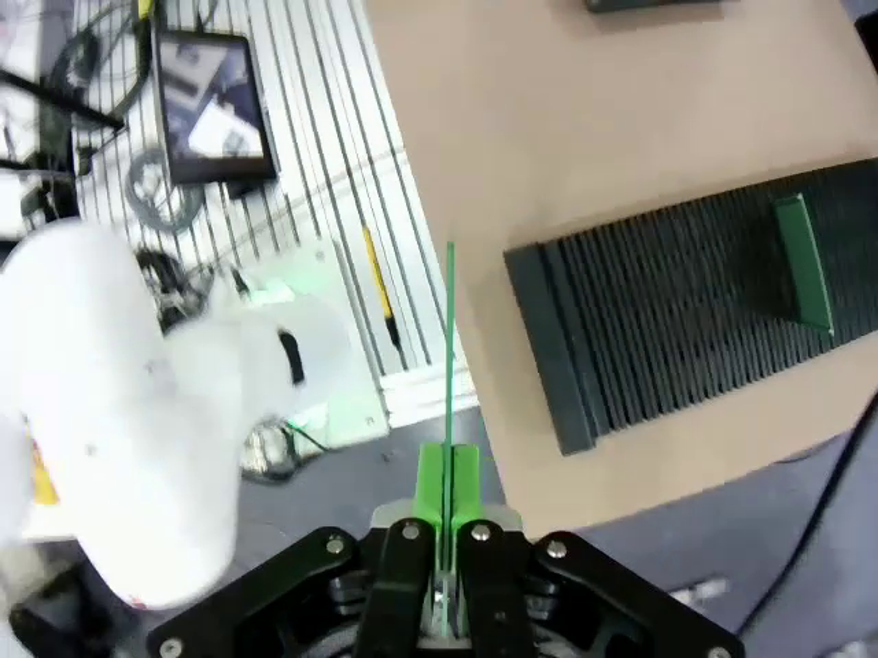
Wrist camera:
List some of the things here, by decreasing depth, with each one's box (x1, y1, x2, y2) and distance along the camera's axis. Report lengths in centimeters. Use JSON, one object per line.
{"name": "coiled gray cable", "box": [123, 147, 204, 234], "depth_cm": 59.6}
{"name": "yellow black screwdriver", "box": [362, 223, 403, 358], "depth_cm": 58.8}
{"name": "black tablet", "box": [154, 30, 276, 184], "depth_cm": 51.7}
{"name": "black slotted rack", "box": [506, 159, 878, 454], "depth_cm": 40.5}

